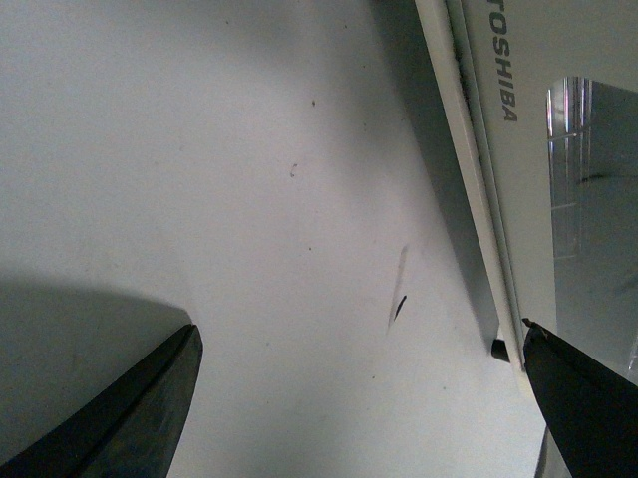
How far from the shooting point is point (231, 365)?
4.32 inches

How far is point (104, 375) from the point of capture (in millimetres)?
83

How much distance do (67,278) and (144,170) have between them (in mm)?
26

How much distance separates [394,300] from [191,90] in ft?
0.416

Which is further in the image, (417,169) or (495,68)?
(417,169)

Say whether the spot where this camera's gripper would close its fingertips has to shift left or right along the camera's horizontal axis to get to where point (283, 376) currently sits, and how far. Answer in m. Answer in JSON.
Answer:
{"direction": "left", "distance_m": 0.020}

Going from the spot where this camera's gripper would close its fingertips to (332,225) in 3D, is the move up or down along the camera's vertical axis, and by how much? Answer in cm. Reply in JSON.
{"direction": "up", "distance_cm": 2.8}

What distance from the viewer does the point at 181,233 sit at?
9.2 cm

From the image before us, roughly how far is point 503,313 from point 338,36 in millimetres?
172

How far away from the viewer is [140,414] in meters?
0.072

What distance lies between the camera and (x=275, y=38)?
10.5cm

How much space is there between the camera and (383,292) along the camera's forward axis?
0.565ft

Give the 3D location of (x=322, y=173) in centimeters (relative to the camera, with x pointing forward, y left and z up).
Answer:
(12.8, -0.1, 2.3)

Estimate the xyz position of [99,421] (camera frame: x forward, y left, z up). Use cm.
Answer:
(6.7, 3.7, -3.0)

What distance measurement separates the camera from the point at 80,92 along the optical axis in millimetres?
72

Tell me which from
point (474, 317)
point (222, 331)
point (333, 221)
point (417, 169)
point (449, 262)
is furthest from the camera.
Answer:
point (474, 317)

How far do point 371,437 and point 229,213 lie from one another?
13.6 cm

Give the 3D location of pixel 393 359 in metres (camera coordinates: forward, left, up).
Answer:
(0.189, -0.035, -0.055)

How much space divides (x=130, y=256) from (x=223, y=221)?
2.5 centimetres

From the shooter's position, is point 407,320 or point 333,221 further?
point 407,320

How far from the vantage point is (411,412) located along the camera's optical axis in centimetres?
21.5

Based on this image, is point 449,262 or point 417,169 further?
point 449,262

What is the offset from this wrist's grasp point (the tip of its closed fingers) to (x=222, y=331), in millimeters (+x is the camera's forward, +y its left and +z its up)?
(4, 34, -2)

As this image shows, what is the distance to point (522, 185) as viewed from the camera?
14.4cm

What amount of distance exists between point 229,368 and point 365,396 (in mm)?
84

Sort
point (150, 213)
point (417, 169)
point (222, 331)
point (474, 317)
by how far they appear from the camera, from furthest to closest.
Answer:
point (474, 317)
point (417, 169)
point (222, 331)
point (150, 213)

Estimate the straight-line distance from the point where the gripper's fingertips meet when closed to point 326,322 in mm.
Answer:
41
